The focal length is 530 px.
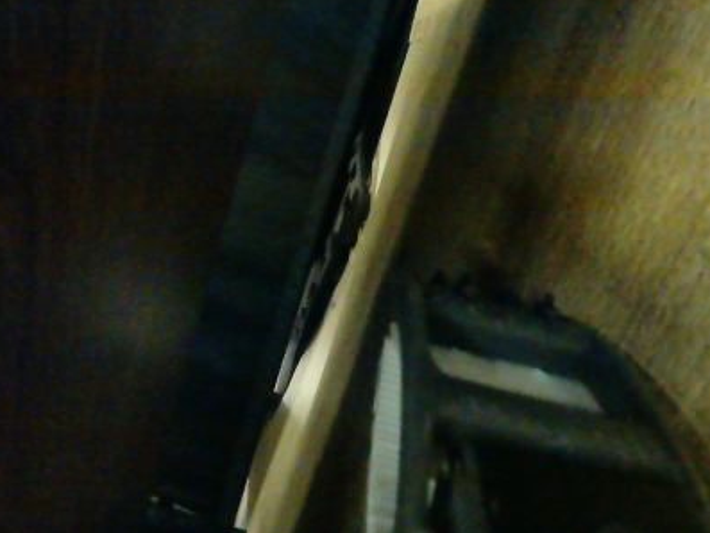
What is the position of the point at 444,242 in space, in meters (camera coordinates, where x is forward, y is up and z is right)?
(0.207, 0.010, 0.034)

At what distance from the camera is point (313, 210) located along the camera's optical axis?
0.450 metres

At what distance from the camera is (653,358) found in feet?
0.293

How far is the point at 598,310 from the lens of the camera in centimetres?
10.6

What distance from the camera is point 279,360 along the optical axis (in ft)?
1.537

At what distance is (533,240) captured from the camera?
0.137 meters

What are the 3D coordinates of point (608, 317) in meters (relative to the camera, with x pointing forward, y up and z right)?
(0.102, -0.009, 0.048)

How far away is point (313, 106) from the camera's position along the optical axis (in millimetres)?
432

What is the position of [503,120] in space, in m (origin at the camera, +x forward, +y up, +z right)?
(0.178, 0.051, 0.051)

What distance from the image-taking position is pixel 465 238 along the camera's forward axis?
0.185m

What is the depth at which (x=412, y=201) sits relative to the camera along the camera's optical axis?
270mm

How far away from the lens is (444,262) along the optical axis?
0.203 meters
